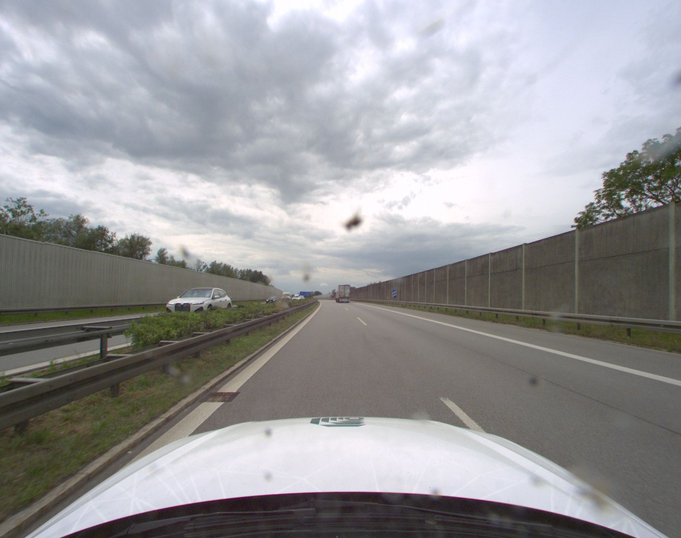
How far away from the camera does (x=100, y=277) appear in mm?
23983

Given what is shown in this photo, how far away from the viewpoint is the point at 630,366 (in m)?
6.57

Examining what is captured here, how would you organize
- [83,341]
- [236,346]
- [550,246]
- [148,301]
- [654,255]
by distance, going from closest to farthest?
[83,341] < [236,346] < [654,255] < [550,246] < [148,301]

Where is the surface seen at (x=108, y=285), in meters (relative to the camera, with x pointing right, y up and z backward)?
(-17.93, -1.30, -24.82)

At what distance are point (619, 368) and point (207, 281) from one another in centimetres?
4595

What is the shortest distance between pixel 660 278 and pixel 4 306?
28807 millimetres

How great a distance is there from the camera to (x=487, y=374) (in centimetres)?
597

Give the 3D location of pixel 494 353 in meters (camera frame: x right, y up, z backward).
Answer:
(3.83, -2.10, -8.18)

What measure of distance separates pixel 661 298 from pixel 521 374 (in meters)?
8.60

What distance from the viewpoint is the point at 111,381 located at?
3.71 m

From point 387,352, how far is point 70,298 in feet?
75.2

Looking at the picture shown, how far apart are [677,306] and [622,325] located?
212 cm

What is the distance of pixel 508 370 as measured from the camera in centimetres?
632

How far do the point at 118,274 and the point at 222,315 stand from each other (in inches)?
849

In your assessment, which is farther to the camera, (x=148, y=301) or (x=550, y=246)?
(x=148, y=301)

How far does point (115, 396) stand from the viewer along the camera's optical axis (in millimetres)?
4251

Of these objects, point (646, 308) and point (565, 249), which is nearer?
point (646, 308)

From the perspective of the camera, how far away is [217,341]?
7.12 metres

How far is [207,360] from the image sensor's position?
22.6ft

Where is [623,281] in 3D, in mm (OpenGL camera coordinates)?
(10363, -487, -12303)

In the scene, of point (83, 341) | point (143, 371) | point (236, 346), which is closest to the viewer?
point (143, 371)

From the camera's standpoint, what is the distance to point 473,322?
56.2 ft

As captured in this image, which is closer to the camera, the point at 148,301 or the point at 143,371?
the point at 143,371
